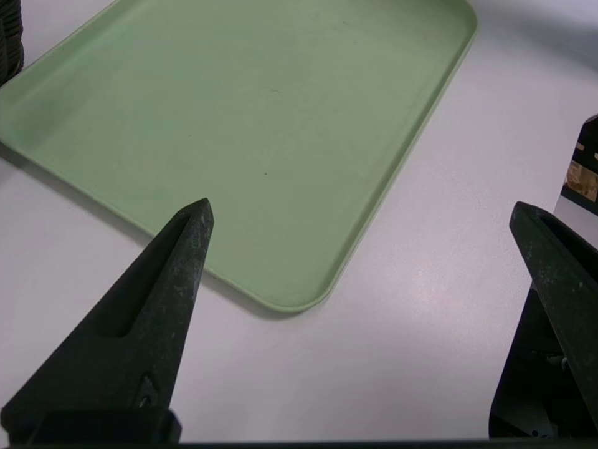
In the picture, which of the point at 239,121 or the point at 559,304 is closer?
the point at 559,304

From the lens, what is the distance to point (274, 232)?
295mm

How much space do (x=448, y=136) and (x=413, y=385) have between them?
21.5 cm

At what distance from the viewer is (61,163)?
0.962 ft

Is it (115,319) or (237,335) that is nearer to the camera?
(115,319)

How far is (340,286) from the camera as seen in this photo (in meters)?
0.289

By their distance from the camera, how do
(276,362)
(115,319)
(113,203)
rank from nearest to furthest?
1. (115,319)
2. (276,362)
3. (113,203)

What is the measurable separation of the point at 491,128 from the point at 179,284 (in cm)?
35.6

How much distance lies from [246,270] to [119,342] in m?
0.207

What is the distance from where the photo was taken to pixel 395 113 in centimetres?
35.2

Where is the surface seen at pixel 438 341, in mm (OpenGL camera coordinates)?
(102, -85, -283)

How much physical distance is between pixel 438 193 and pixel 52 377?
12.18 inches

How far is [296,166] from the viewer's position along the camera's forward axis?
318 mm

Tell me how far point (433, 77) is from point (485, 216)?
14.5 cm

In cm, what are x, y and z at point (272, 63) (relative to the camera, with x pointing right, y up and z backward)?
(-2.2, 14.0, -35.4)

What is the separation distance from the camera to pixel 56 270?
0.268 meters

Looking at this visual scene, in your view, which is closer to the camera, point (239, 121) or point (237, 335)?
point (237, 335)

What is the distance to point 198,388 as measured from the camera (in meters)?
0.252

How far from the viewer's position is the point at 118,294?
0.085 m

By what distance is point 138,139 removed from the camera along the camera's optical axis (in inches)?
12.16

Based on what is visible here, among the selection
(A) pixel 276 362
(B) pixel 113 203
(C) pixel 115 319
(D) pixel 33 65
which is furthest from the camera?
(D) pixel 33 65

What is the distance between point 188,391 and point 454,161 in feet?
0.903

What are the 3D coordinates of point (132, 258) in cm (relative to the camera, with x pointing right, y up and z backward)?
(-11.1, -2.3, -27.8)
